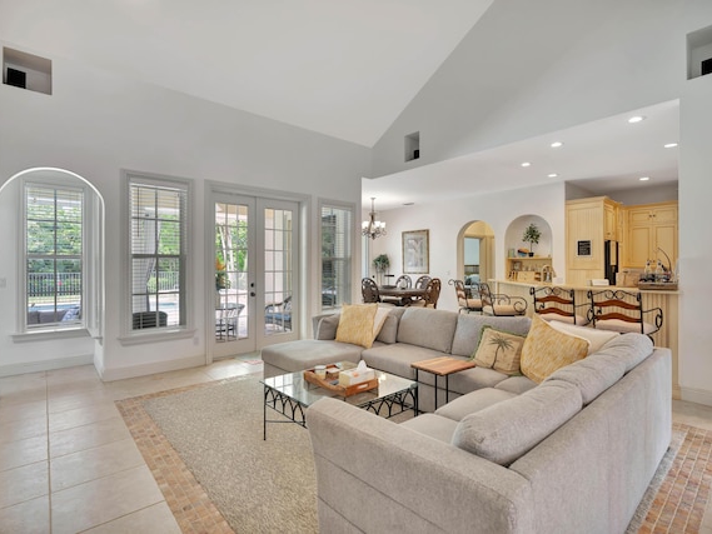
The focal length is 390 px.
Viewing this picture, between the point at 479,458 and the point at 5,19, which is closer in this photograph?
the point at 479,458

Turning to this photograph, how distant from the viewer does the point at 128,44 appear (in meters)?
3.99

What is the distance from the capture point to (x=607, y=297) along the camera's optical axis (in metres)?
4.62

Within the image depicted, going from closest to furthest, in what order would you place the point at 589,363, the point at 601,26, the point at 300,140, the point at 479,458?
the point at 479,458 → the point at 589,363 → the point at 601,26 → the point at 300,140

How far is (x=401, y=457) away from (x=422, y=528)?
0.23 meters

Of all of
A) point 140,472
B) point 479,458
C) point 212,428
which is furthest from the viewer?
point 212,428

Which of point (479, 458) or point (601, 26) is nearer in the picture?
point (479, 458)

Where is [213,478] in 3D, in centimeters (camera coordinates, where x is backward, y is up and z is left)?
(-237, -130, 88)

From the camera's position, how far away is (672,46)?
3655 mm

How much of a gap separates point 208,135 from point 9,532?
4234 mm

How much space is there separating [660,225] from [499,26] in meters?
5.12

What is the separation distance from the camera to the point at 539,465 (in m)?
1.20

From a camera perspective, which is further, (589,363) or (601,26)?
(601,26)

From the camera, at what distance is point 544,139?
15.3 ft

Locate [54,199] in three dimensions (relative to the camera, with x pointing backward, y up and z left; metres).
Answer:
(-4.85, 0.85, 3.79)

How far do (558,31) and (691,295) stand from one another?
312 centimetres

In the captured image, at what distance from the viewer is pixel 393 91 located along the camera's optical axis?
580 cm

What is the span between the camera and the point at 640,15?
3.83 meters

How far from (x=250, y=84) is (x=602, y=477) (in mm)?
5126

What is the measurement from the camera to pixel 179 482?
237cm

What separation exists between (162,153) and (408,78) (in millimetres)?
3518

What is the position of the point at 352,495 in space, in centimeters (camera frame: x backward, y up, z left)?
(-151, -89, 2)

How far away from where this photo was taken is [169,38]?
4.08 meters
